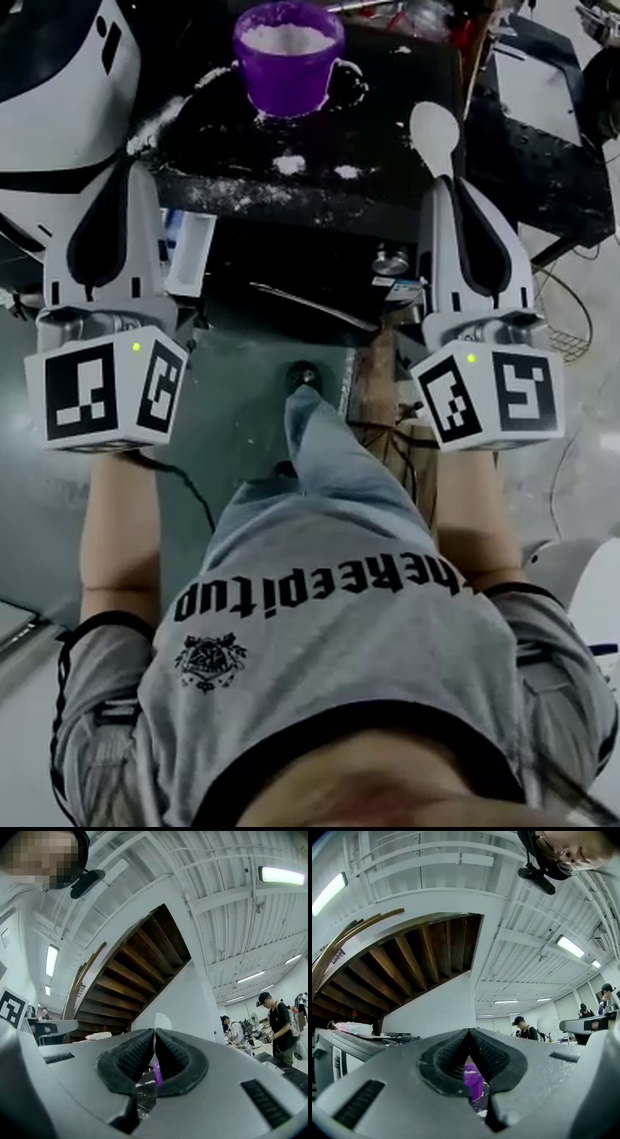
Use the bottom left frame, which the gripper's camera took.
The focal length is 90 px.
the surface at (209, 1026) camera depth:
1.33 metres
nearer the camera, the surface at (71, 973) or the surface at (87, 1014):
The surface at (87, 1014)
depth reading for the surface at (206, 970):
2.02 metres
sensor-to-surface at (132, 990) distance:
1.66 metres
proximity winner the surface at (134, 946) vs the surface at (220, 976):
The surface at (134, 946)
